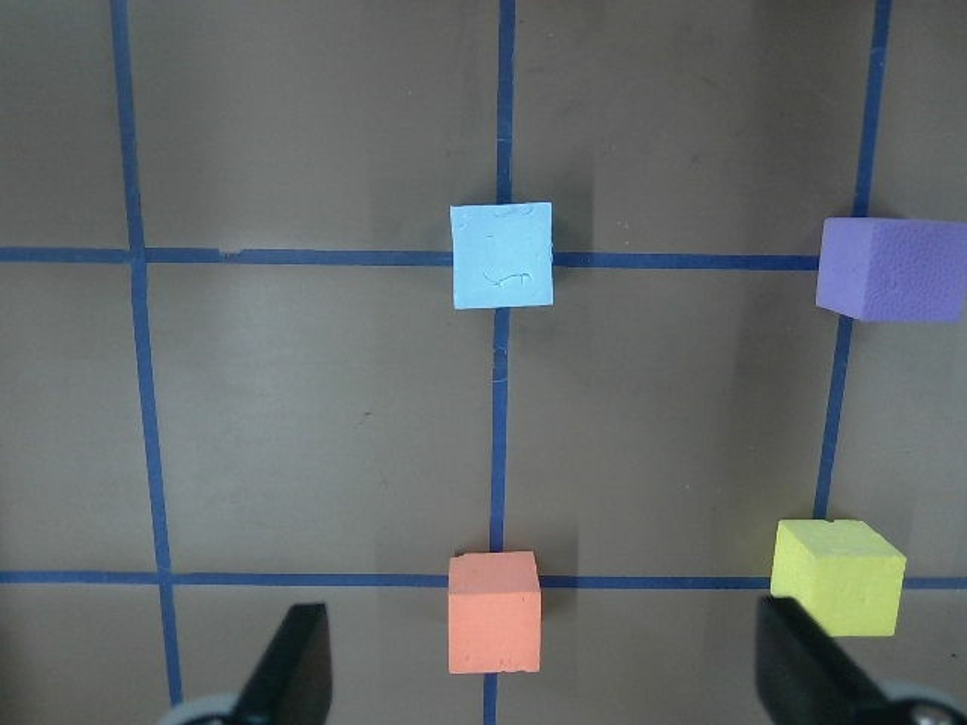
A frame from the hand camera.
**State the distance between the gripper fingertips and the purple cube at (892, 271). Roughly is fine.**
36 cm

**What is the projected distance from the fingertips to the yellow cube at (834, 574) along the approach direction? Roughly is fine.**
29 cm

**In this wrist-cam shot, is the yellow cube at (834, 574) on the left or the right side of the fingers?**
right

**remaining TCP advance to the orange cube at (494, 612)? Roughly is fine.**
29 cm

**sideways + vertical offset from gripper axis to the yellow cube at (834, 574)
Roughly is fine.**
right by 22 cm, down by 12 cm

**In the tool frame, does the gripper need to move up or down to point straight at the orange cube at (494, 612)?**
down

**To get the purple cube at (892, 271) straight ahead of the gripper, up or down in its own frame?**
up

